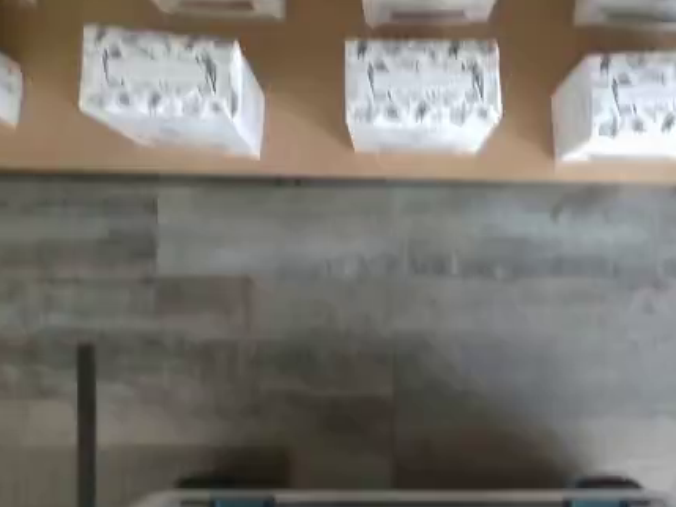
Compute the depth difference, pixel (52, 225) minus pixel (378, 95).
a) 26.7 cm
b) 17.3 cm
a
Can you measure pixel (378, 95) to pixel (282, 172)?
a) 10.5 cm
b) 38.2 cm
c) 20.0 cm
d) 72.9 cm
c
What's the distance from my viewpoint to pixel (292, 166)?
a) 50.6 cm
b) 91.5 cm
b
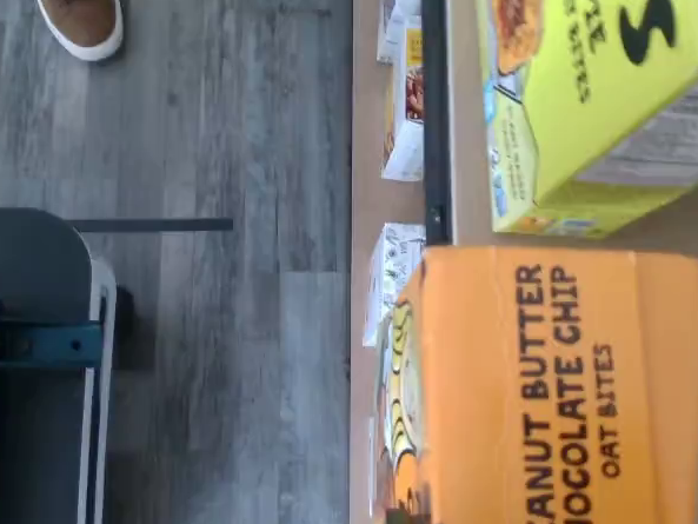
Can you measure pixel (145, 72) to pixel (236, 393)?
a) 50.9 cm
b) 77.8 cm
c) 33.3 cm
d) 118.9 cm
a
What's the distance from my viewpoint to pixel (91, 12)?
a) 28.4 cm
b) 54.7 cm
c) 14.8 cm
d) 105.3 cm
d
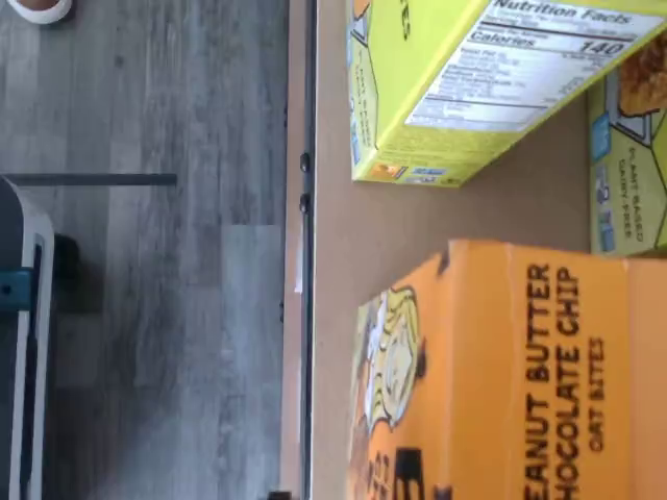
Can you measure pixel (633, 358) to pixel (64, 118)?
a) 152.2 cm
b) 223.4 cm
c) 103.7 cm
c
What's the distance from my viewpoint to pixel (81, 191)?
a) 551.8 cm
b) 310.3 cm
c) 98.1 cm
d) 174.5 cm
c
